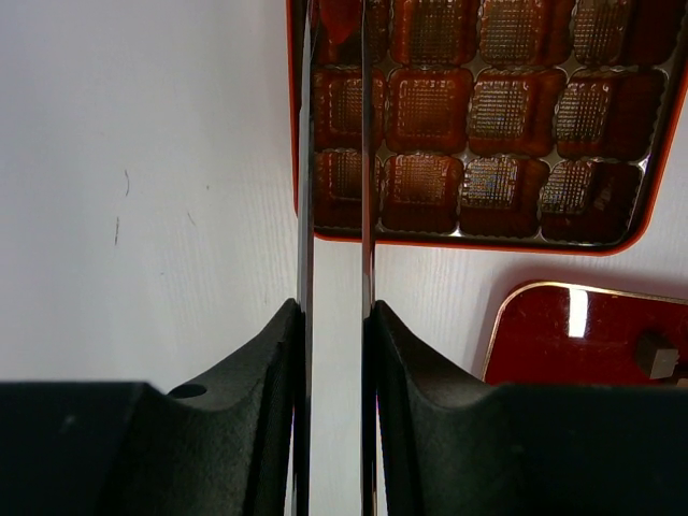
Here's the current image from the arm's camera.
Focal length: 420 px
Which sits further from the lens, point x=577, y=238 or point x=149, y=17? point x=149, y=17
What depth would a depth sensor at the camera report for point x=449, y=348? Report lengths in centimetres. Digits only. 31.5
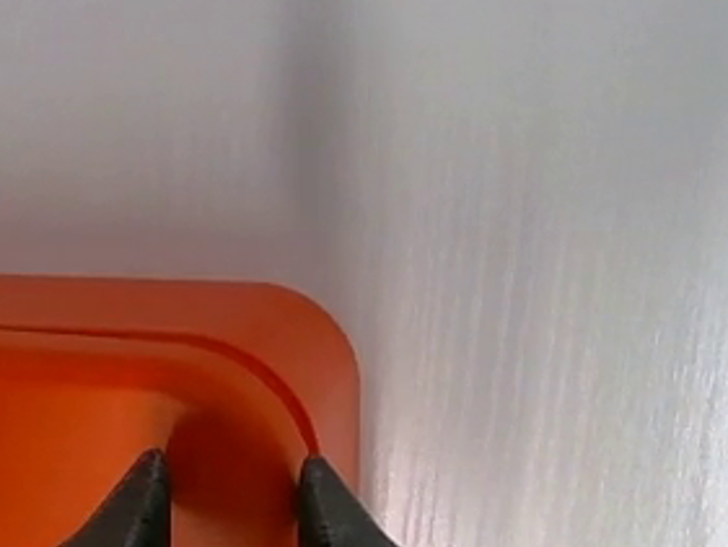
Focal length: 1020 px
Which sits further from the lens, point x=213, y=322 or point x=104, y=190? point x=104, y=190
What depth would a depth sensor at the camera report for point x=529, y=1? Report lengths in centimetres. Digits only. 19.5
